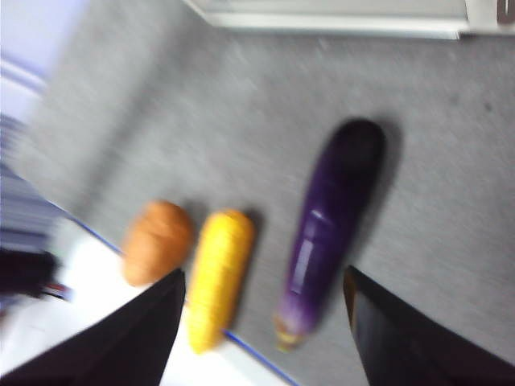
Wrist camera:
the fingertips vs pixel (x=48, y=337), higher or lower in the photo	higher
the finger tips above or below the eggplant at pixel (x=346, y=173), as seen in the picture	below
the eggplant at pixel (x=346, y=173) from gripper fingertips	182 mm
